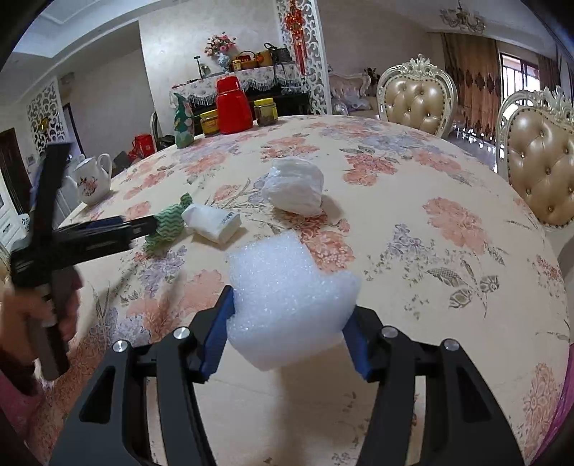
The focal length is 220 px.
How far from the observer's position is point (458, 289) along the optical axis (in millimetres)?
150

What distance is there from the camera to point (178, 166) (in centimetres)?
56.4

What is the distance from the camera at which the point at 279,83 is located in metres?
2.219

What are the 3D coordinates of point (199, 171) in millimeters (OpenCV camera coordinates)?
(-208, -153, 481)

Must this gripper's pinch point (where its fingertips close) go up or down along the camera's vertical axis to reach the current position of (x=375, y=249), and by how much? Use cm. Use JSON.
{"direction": "up", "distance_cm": 2.3}

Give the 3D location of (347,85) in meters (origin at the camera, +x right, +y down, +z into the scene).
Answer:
(0.910, -2.256, 2.660)

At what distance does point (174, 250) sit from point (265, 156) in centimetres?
32.0

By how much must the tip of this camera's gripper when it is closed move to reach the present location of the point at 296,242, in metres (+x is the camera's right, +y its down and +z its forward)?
(0.005, -0.033, 0.016)

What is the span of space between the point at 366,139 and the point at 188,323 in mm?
554

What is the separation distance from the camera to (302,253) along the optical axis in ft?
0.438

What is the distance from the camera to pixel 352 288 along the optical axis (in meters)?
0.098

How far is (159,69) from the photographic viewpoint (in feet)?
5.730

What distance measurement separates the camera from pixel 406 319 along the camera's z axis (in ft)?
0.473

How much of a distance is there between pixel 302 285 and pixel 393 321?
93 mm

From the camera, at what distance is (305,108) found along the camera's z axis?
2391mm

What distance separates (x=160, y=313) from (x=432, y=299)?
0.813 ft

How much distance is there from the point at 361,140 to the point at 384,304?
47.1cm

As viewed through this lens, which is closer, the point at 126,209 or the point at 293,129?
the point at 126,209

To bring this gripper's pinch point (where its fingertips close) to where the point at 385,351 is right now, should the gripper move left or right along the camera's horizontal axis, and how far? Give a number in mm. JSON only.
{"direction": "right", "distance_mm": 35}

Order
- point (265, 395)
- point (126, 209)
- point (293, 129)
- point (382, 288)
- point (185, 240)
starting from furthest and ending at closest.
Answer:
1. point (293, 129)
2. point (126, 209)
3. point (185, 240)
4. point (382, 288)
5. point (265, 395)

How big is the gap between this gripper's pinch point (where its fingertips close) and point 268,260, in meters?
0.025

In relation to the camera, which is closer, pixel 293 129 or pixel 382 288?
pixel 382 288

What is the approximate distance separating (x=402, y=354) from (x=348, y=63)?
3873 millimetres

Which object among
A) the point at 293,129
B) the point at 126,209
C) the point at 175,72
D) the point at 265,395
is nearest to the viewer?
the point at 265,395

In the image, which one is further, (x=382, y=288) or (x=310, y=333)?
(x=382, y=288)

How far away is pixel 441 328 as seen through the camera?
0.424ft

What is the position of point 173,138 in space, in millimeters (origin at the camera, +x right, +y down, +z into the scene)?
(-1297, -1112, 2102)
